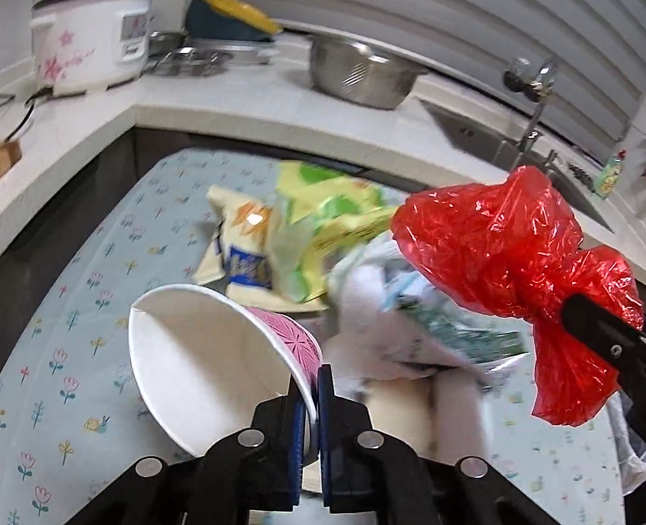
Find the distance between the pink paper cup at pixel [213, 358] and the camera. approx. 12.9 cm
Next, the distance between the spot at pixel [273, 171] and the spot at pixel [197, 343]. approx. 40.0 cm
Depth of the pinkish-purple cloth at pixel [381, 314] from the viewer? I'd need a view that shows the pinkish-purple cloth, and this one doesn't.
